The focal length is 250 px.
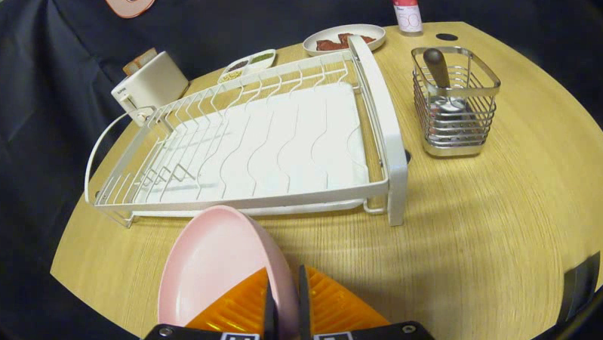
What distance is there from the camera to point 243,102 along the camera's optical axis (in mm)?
447

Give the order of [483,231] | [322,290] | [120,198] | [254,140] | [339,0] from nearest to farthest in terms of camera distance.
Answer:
[322,290] → [483,231] → [254,140] → [120,198] → [339,0]

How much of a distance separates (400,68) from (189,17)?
0.665 meters

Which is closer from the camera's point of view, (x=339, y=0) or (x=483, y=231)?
(x=483, y=231)

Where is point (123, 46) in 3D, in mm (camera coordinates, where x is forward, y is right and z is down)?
(656, -683, -556)

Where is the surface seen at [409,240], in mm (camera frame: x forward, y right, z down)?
(183, 90, 66)

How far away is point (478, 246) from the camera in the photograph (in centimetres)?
15.4

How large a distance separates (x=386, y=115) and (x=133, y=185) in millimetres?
445

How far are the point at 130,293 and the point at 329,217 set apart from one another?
0.937 feet

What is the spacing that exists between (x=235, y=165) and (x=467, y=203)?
0.272 metres

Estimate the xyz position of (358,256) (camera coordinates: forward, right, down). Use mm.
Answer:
(189, 48, 81)

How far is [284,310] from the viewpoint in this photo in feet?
0.319

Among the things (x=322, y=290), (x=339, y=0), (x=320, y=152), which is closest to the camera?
(x=322, y=290)

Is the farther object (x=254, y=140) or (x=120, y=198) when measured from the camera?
(x=120, y=198)

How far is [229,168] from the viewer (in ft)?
1.037

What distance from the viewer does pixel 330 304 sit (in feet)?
0.319

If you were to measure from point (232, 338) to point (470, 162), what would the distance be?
253 millimetres

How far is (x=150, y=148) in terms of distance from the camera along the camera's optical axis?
1.486 ft

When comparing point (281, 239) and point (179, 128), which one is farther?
point (179, 128)

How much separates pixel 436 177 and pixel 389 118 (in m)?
0.122

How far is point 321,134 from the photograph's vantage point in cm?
29.9

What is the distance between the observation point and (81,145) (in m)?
0.703

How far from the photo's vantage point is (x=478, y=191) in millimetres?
185
